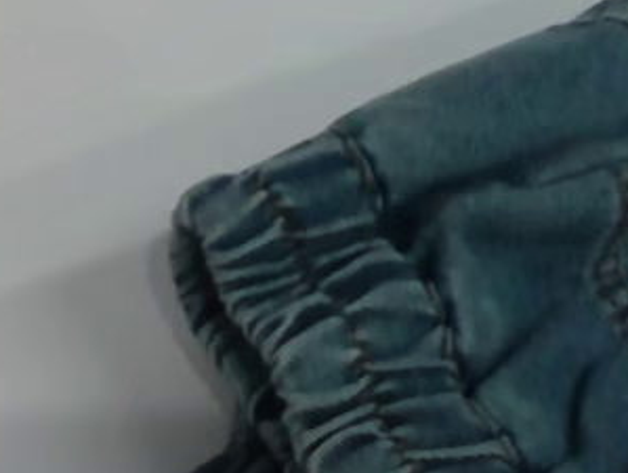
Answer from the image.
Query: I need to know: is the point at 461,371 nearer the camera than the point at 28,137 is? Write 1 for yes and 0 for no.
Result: 1
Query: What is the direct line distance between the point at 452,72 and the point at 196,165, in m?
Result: about 0.071 m
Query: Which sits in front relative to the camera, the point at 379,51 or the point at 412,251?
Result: the point at 412,251
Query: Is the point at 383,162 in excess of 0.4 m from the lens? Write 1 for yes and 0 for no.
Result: 0
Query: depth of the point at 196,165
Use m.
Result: about 0.304 m
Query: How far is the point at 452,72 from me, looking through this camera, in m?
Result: about 0.264 m
